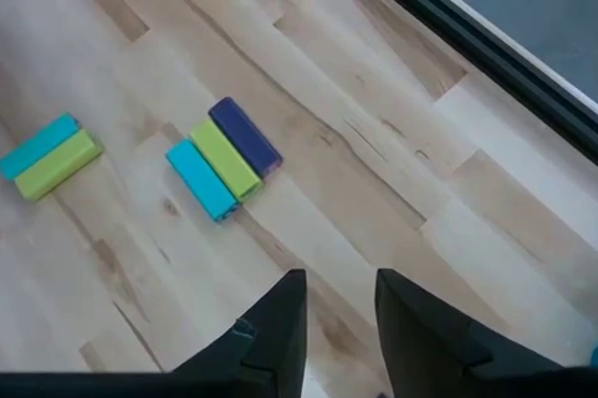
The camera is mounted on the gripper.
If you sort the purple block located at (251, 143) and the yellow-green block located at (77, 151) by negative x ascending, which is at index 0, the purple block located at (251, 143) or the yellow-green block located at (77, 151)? the purple block
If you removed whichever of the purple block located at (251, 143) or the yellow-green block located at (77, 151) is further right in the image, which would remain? the yellow-green block
